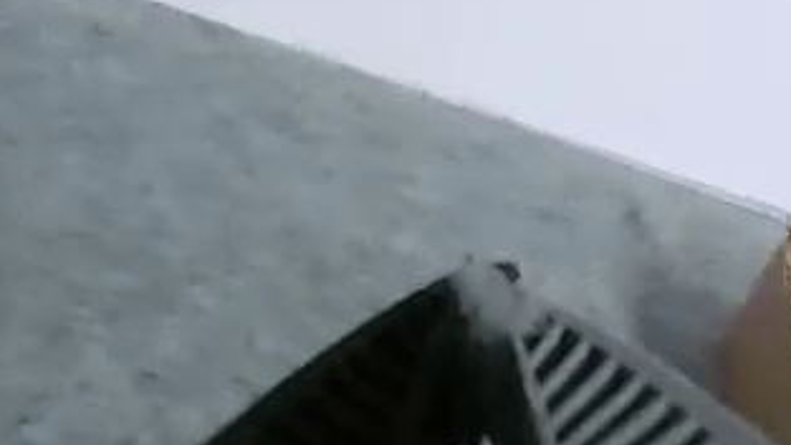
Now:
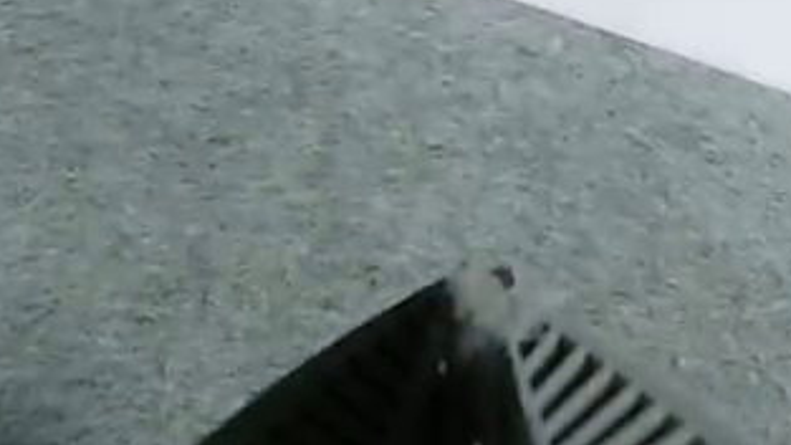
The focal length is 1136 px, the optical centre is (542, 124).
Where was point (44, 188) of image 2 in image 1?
out of view
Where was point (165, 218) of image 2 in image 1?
out of view
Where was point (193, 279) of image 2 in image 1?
out of view
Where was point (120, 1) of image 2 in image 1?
out of view
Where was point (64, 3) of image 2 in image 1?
out of view
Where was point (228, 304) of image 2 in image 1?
out of view
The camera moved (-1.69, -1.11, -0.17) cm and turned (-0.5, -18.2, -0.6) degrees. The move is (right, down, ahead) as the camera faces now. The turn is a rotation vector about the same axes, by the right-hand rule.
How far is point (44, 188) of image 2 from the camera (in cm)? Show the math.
Match in image 1: out of view, so can't triangulate
Depth by eye ≈ 32.8 cm
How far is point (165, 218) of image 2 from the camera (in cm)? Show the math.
Match in image 1: out of view, so can't triangulate
Depth by eye ≈ 32.9 cm
